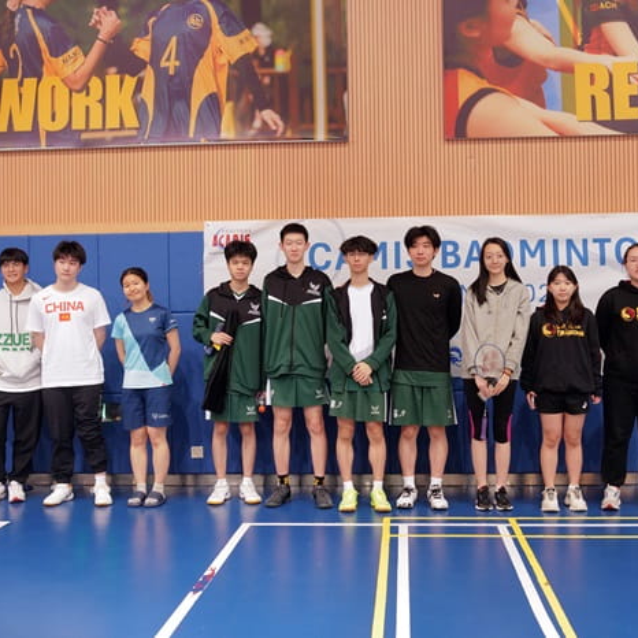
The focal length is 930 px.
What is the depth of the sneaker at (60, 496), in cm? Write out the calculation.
Edges: (44, 497), (73, 497)
True span parallel to the image plane ≈ 19.8 cm
Span in pixels = 73 - 44 = 29 px
Distance from the camera = focal length × true span / span in pixels = 930 × 19.8 / 29 = 635.0 cm
